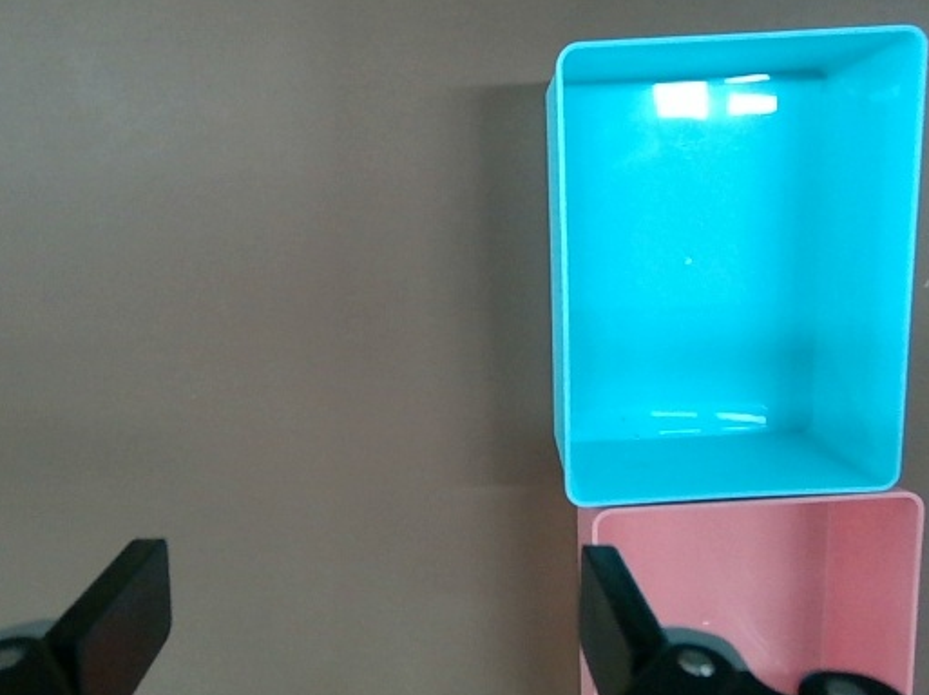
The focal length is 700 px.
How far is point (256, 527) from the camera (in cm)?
60.5
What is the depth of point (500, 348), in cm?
57.8
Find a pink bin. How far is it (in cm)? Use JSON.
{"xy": [803, 581], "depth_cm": 60.6}
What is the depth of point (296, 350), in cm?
58.0
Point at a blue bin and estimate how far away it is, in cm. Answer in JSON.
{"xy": [737, 171], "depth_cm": 55.3}
